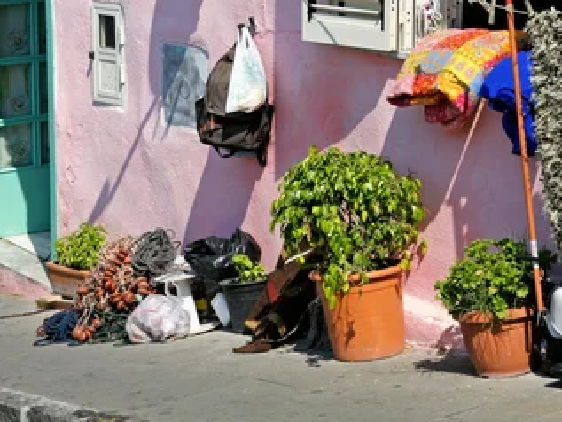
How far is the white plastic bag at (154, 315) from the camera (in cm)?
1038.3
